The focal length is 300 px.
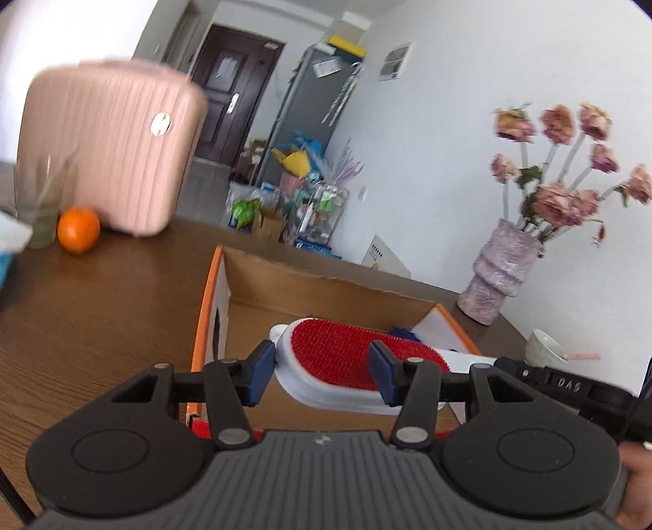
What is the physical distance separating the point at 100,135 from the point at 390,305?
47.7 cm

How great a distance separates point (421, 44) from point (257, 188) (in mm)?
2041

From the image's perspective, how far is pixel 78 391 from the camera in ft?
0.560

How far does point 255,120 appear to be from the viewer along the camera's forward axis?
4080mm

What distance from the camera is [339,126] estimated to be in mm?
2697

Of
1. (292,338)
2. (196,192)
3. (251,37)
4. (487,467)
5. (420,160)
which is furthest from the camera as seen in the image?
(251,37)

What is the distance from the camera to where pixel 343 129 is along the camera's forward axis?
8.368ft

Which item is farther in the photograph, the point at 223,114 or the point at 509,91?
the point at 223,114

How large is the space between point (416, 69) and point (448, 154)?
84.6cm

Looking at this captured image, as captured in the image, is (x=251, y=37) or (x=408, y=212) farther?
(x=251, y=37)

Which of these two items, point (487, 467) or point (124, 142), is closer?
point (487, 467)

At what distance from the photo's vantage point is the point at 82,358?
19.7 cm

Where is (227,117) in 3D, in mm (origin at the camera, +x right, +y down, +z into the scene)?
(-1438, -2313, 3967)

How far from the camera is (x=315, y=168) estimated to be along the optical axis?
2.405m

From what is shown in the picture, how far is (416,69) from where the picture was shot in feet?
5.190

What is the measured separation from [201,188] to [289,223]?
1558 mm

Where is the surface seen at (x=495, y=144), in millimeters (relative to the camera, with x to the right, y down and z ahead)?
(655, -493, 959)

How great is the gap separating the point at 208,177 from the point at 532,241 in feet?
12.627

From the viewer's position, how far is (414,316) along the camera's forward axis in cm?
45.0

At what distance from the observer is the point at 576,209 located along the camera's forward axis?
17.44 inches

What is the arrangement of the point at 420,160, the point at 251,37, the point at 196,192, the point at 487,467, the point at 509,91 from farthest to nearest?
the point at 251,37
the point at 196,192
the point at 420,160
the point at 509,91
the point at 487,467

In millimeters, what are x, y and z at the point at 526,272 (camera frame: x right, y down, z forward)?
(460, 0, 585)

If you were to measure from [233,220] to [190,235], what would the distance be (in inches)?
82.21
